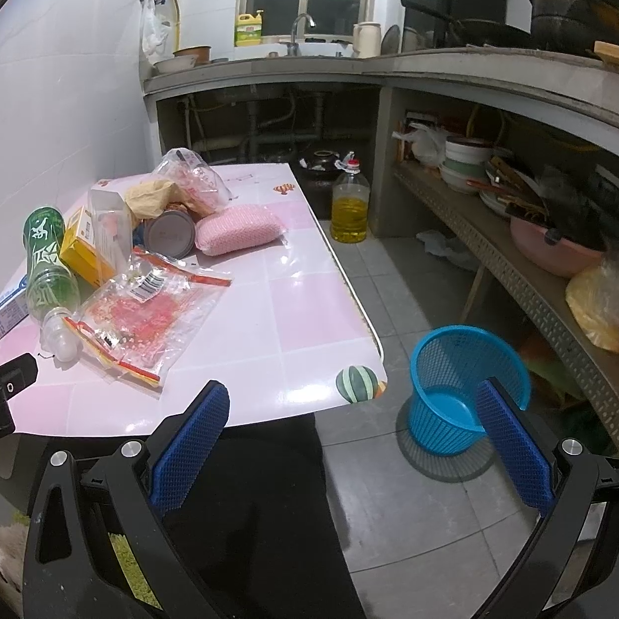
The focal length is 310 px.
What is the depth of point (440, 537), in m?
0.45
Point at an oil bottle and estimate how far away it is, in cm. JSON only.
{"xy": [350, 207], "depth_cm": 117.3}
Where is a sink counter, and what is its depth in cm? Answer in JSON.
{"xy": [267, 73], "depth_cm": 91.5}
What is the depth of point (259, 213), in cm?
34.5
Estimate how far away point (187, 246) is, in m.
0.32
